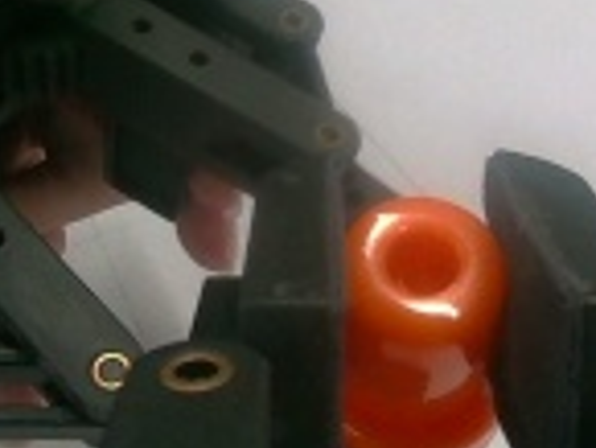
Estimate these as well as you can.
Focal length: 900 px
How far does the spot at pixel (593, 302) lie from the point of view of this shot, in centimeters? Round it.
7 cm
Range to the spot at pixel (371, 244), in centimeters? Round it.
8 cm
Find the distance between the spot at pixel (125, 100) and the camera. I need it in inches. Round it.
6 in
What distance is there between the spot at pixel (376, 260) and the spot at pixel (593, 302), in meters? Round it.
0.02 m
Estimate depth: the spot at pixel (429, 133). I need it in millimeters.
292 mm
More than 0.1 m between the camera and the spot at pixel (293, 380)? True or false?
false
